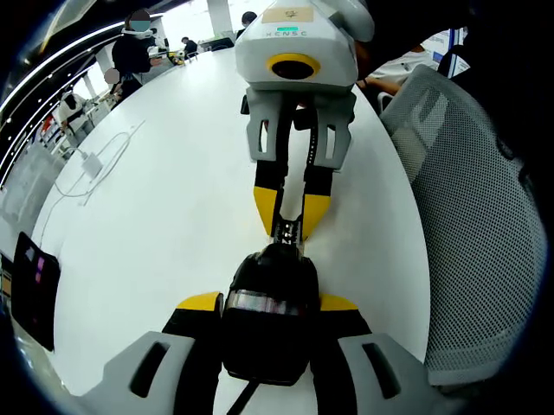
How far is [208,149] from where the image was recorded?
25.9 cm

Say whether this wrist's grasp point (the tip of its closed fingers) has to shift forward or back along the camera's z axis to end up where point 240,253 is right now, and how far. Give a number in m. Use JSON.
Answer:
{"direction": "forward", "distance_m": 0.055}

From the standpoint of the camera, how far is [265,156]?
0.144 metres

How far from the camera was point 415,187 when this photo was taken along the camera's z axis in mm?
214

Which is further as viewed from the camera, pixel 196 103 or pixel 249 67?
pixel 196 103

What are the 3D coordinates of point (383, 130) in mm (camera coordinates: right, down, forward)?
(199, -141, 261)

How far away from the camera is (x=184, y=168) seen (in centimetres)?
24.2

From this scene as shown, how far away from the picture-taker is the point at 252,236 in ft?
0.587

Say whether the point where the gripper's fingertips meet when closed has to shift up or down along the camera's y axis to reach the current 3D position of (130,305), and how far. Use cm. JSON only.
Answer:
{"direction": "down", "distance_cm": 5.0}

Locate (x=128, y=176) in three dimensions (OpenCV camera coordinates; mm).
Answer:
(-260, -60, 253)

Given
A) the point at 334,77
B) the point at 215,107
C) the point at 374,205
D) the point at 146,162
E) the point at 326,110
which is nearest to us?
the point at 334,77

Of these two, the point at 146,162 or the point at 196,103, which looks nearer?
the point at 146,162

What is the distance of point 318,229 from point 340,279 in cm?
5.5

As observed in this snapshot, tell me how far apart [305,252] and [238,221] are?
0.076m

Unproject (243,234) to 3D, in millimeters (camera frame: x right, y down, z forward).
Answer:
(-29, 25, 181)

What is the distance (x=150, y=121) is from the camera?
1.204ft

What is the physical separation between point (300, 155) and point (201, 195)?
0.138 meters

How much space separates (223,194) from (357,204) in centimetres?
15.3

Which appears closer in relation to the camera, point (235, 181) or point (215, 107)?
point (235, 181)

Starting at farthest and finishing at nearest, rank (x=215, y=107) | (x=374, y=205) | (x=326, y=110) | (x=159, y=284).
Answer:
(x=215, y=107)
(x=374, y=205)
(x=159, y=284)
(x=326, y=110)

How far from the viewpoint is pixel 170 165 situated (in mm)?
250

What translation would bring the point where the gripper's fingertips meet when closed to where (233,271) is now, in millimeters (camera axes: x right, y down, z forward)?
(-40, -1, 46)

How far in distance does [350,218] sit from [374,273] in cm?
6.4

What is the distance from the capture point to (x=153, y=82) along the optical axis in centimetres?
72.3

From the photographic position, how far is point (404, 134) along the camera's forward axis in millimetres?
241

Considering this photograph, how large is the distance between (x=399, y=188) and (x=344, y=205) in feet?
0.297

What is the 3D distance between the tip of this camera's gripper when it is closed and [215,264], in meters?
0.076
